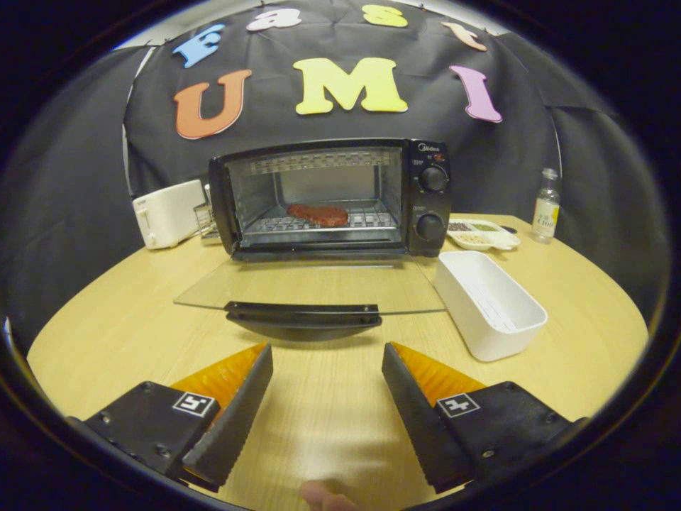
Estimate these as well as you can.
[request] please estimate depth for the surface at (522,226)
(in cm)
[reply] 48.0 cm.
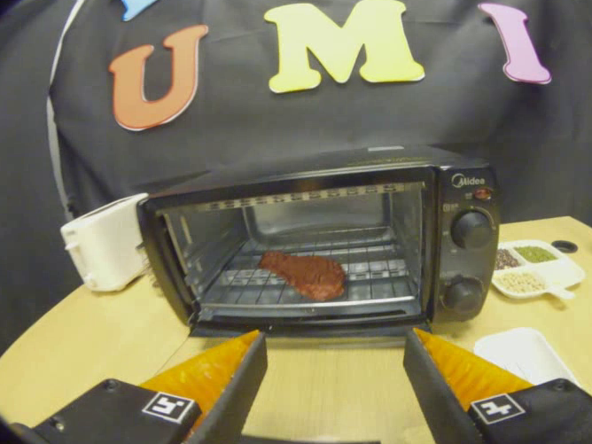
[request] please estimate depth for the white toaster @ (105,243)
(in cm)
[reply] 43.9 cm.
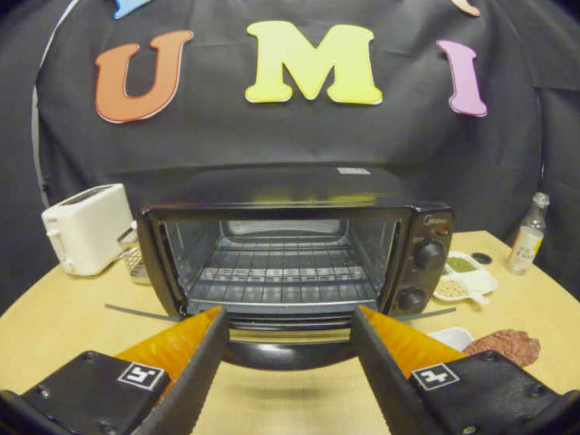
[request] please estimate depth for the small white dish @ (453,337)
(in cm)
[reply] 22.3 cm.
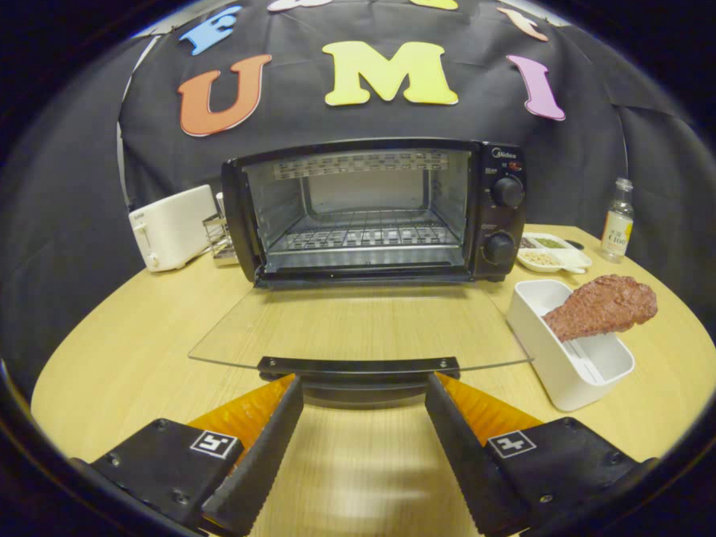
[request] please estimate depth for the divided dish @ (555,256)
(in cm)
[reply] 33.8 cm.
